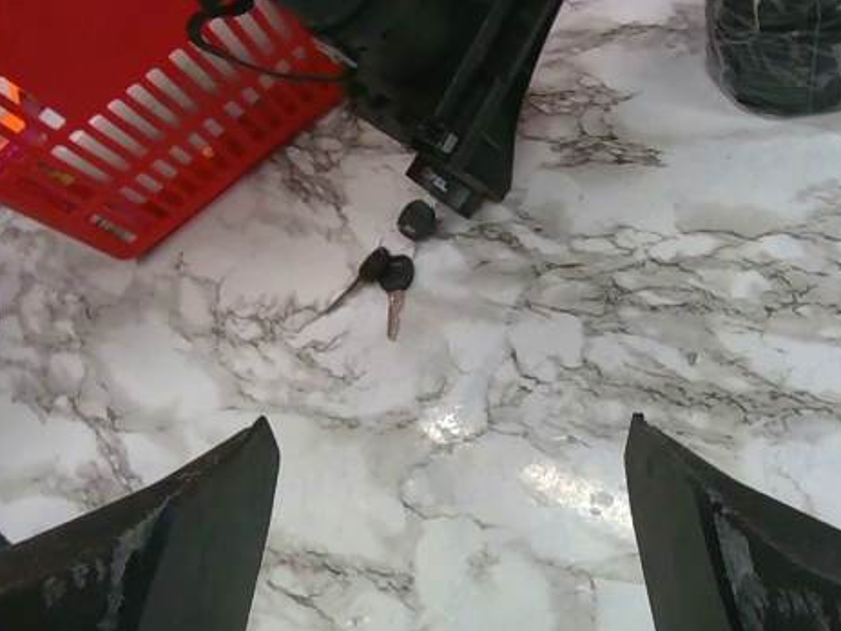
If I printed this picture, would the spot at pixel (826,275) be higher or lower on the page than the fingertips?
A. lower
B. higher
B
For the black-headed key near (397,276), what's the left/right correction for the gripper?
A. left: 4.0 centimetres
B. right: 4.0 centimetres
A
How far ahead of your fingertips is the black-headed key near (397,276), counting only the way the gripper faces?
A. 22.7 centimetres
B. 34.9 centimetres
A
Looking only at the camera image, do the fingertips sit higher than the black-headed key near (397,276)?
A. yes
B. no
B
